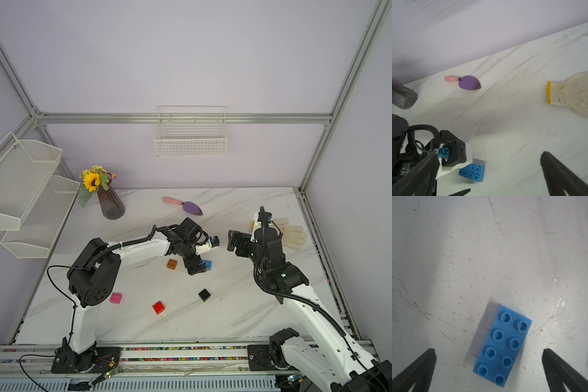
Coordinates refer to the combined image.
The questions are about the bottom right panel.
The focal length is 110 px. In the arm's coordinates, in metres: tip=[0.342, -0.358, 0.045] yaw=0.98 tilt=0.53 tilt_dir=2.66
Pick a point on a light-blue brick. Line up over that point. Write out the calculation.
Light-blue brick: at (501, 345)
Spot straight below the gripper: (491, 352)
Error right in the image ≈ 0.009 m
Error up in the image ≈ 0.005 m
Image right, in the arm's axes = (cos(yaw), sin(yaw)) = (cos(0.98), sin(0.98)) = (0.557, 0.830)
Image up, in the arm's axes = (-sin(yaw), cos(yaw)) = (-0.830, 0.557)
Move = error right · image right + error up · image up = 0.009 · (0.557, 0.830) + 0.005 · (-0.830, 0.557) = (0.001, 0.010) m
Goal = tip + move = (0.342, -0.358) + (0.001, 0.010) = (0.343, -0.348) m
Length of the move = √(0.001² + 0.010²) = 0.010 m
Lined up already (within 0.02 m)? 0.010 < 0.02, so yes
